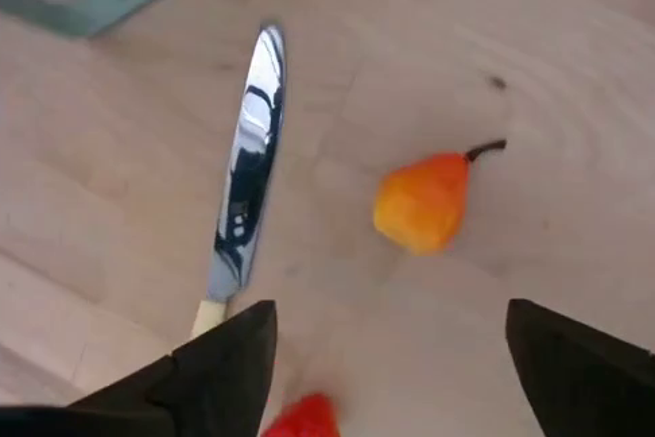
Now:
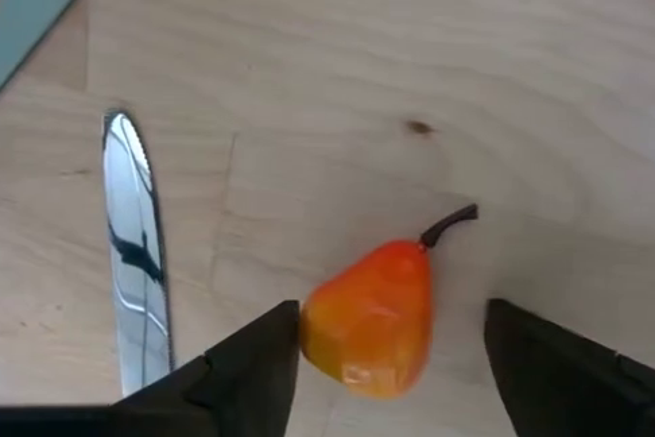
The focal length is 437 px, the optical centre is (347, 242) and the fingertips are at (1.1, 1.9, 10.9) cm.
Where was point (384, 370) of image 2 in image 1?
[428, 236]
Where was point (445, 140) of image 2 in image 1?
[514, 95]
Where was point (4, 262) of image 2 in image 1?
[123, 132]
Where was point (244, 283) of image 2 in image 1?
[338, 177]
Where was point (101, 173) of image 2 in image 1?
[242, 70]
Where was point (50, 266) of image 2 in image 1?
[167, 141]
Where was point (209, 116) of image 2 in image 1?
[345, 43]
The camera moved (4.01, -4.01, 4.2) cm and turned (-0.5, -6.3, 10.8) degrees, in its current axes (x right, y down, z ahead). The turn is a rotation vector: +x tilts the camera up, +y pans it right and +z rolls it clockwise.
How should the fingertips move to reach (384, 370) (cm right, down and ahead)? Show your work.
Match in image 1: (428, 236)
Lens distortion: small
Corrected for the turn = (428, 236) rotated by (0.5, 6.3, -10.8) degrees = (476, 212)
Parallax in y = 212 - 370 = -158 px
Pixels from centre = 212 - 242 = -30 px
Depth = (focal length * move down - pixels from centre * move ahead) / parallax = (437 * (-4.01) - (-30) * 4.2) / (-158) = (-1752.37 - (-126)) / (-158) = -1626.37 / (-158) = 10.3 cm
Right of the camera = (x - centre x) * depth / focal length = (384 - 347) * 10.3 / 437 = 0.9 cm
Down from the camera = (y - centre y) * depth / focal length = (370 - 242) * 10.3 / 437 = 3.0 cm
Offset = (right, down, depth) - fingertips = (0.9, 3.0, 10.3) - (1.1, 1.9, 10.9) = (-0.2, 1.1, -0.6) cm
Between the fingers? yes
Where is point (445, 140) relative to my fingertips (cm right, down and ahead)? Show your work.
Match in image 1: (514, 95)
Lens distortion: small
Corrected for the turn = (514, 95) rotated by (0.5, 6.3, -10.8) degrees = (539, 49)
Parallax in x = 539 - 445 = 94 px
Pixels from centre = 539 - 347 = 192 px
Depth = (focal length * move right - pixels from centre * move ahead) / parallax = (437 * 4.01 - 192 * 4.2) / 94 = (1752.37 - 806.4) / 94 = 945.97 / 94 = 10.1 cm
Right of the camera = (x - centre x) * depth / focal length = (445 - 347) * 10.1 / 437 = 2.3 cm
Down from the camera = (y - centre y) * depth / focal length = (140 - 242) * 10.1 / 437 = -2.4 cm
Offset = (right, down, depth) - fingertips = (2.3, -2.4, 10.1) - (1.1, 1.9, 10.9) = (1.2, -4.3, -0.8) cm
Between the fingers? no
